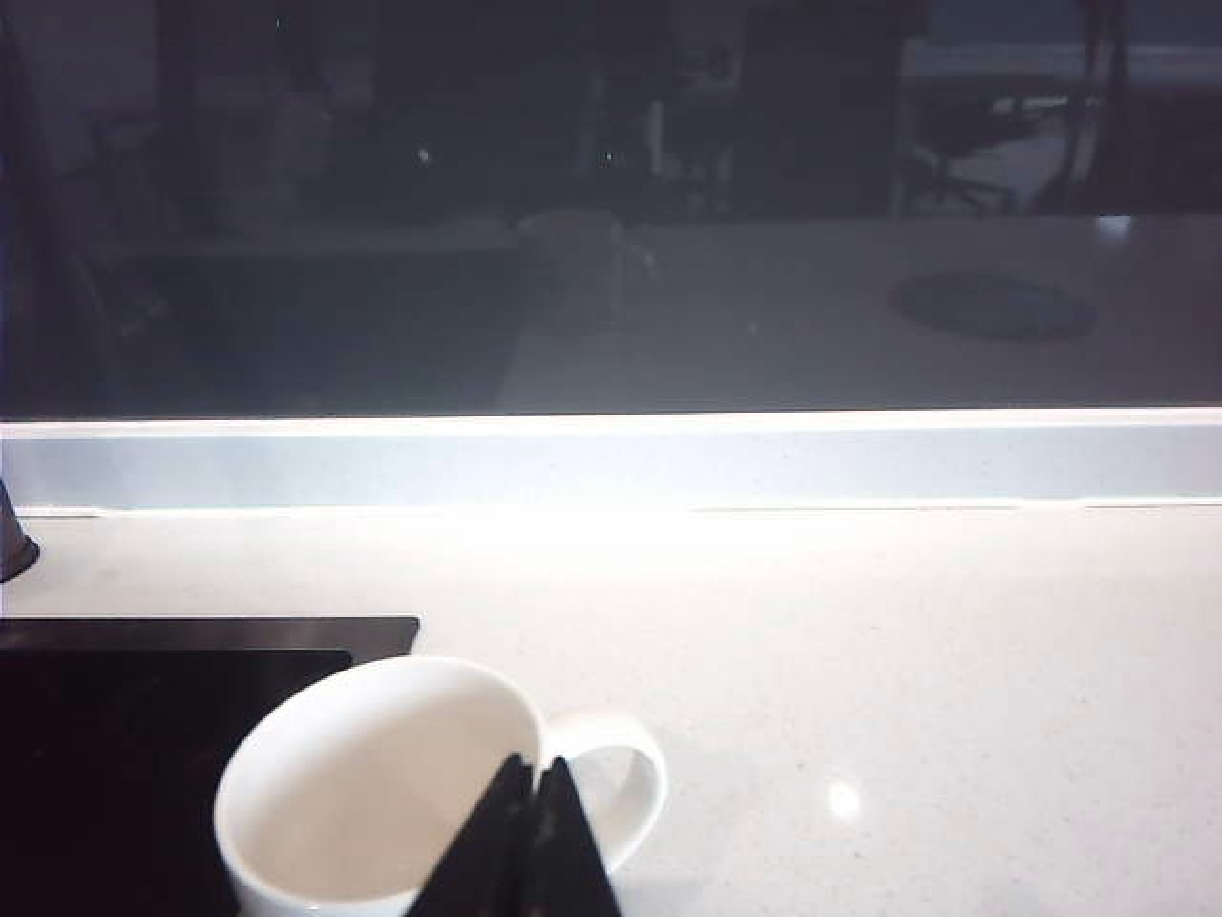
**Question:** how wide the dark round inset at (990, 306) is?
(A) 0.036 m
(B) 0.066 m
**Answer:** A

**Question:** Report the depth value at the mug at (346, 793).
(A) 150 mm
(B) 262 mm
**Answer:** B

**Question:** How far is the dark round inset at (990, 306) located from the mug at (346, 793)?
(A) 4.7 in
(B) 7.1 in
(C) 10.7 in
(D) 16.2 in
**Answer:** D

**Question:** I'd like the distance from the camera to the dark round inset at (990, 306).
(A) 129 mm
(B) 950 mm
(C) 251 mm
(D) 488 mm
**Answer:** D

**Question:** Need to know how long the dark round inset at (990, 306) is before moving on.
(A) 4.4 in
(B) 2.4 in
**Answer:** A

